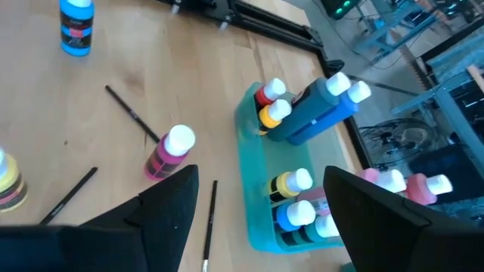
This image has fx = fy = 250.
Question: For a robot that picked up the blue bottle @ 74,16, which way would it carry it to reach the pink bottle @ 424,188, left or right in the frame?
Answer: Right.

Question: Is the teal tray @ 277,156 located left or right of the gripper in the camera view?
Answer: Right.

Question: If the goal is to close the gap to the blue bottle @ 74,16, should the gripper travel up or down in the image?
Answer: Up.

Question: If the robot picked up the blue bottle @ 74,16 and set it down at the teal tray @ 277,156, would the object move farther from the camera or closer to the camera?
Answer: Farther.

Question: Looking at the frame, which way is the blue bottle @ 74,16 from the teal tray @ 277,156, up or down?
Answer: Up.

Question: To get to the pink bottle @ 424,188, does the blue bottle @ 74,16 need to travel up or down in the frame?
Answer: Down.

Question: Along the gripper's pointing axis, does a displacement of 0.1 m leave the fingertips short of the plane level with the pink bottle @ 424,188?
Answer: Yes.

